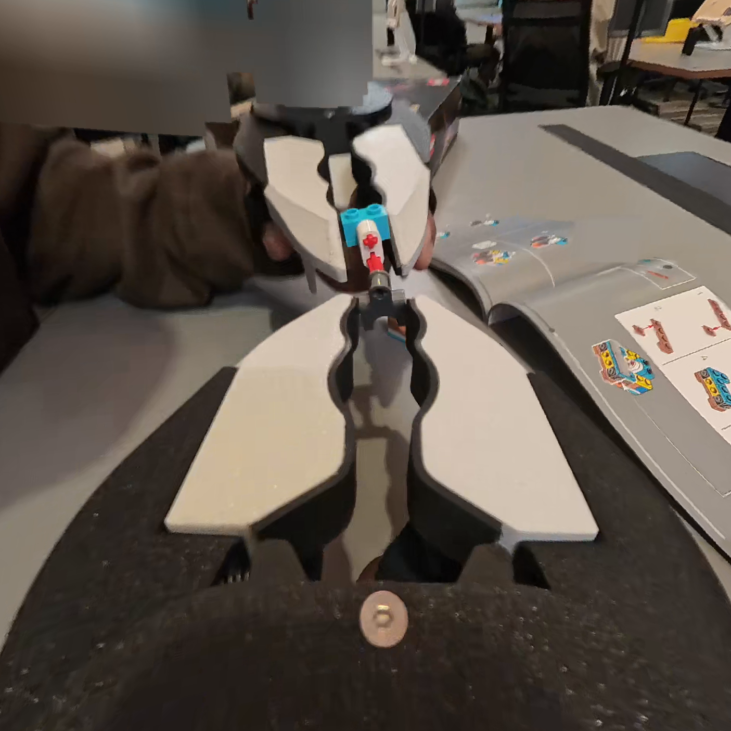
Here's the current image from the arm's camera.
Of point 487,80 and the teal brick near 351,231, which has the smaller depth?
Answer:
the teal brick near 351,231
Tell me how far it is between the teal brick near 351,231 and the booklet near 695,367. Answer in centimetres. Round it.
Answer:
20 cm
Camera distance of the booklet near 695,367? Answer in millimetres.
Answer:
219 mm
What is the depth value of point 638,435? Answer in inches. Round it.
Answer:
8 in
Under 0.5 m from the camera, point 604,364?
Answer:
yes
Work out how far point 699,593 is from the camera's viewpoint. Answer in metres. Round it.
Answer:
0.06 m
